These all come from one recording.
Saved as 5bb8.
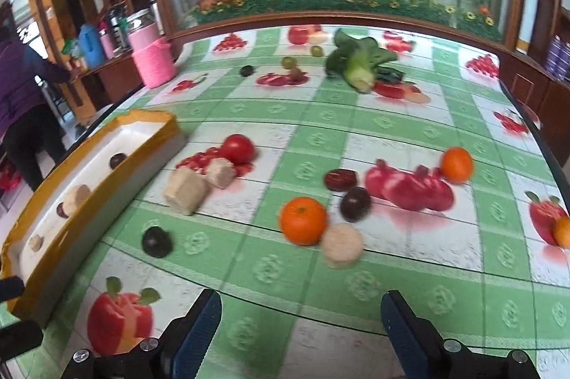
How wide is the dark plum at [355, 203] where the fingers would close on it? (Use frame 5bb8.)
about 27 millimetres
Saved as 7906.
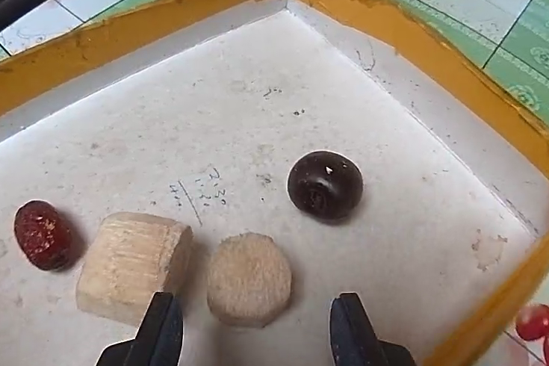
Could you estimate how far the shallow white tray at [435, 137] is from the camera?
about 194 millimetres
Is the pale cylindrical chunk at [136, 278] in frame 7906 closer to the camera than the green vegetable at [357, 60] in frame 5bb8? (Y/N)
Y
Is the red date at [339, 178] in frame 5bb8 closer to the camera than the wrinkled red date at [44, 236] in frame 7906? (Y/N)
N
